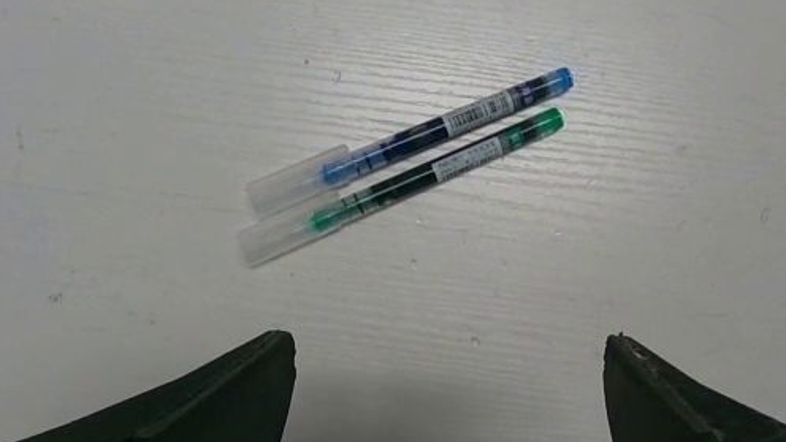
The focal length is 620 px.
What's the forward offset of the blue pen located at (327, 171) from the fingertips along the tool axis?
4.3in or so.
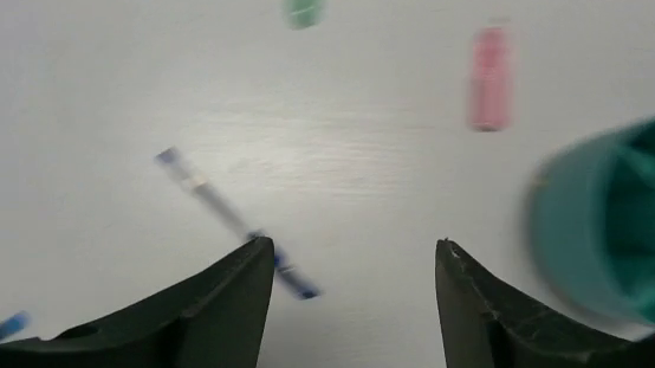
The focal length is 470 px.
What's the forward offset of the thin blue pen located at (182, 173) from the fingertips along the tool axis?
5.4in or so.
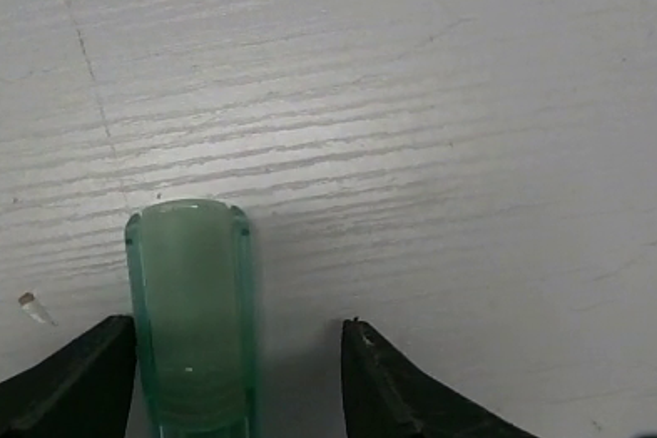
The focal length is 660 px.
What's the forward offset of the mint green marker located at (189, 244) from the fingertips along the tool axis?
0.3in or so.
